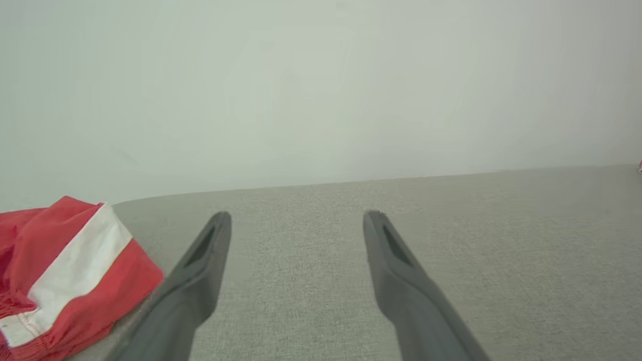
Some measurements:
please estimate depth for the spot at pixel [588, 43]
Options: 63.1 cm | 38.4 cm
63.1 cm
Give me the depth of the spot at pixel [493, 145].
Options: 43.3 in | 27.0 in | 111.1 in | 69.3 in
27.0 in
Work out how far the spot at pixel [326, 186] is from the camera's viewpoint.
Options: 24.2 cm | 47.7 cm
47.7 cm
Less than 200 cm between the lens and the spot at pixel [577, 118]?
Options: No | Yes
Yes
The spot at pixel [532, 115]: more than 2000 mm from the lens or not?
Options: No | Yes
No
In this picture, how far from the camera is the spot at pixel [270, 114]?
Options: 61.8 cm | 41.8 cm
61.8 cm
